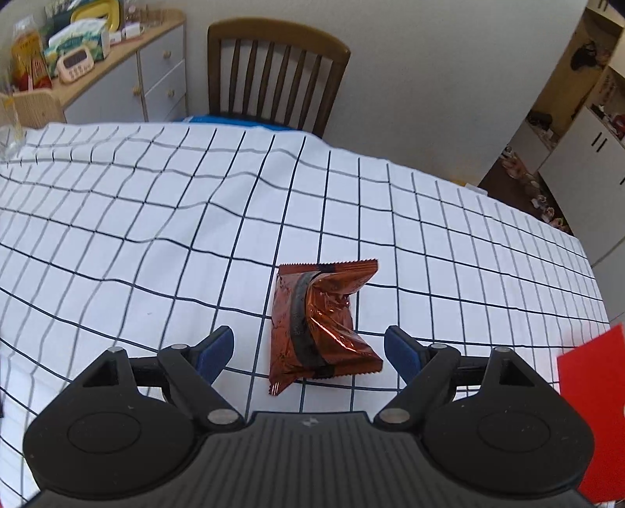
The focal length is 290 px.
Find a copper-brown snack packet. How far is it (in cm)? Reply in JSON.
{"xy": [315, 342], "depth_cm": 17.3}
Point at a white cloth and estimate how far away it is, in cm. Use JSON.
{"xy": [146, 237], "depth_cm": 24.0}
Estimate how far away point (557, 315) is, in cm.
29.3
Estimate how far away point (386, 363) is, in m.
0.22
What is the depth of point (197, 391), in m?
0.07
